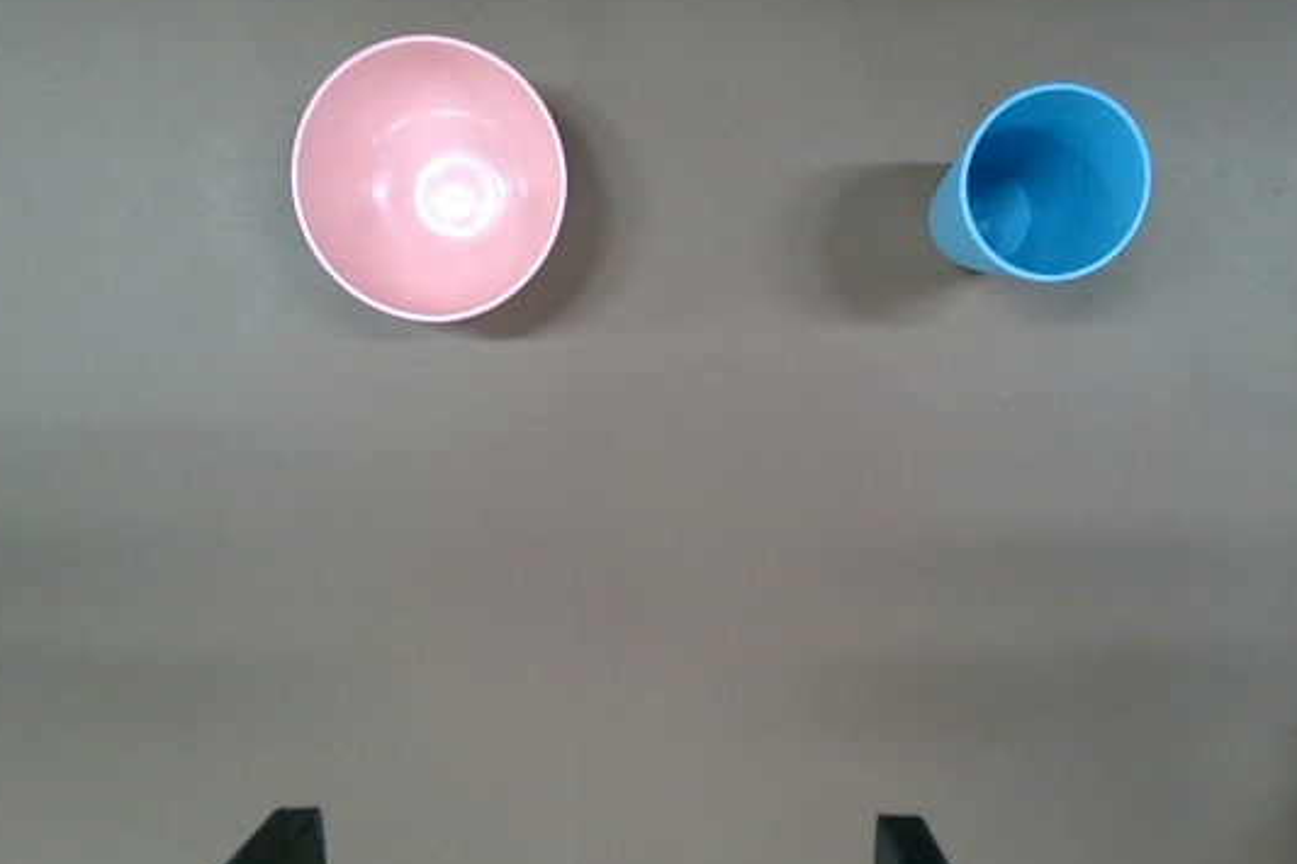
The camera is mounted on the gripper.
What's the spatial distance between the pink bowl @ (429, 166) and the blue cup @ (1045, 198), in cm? Roughly 32.5 centimetres
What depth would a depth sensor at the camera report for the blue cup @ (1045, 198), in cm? Roughly 48.5 centimetres
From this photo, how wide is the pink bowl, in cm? Roughly 13.5 centimetres
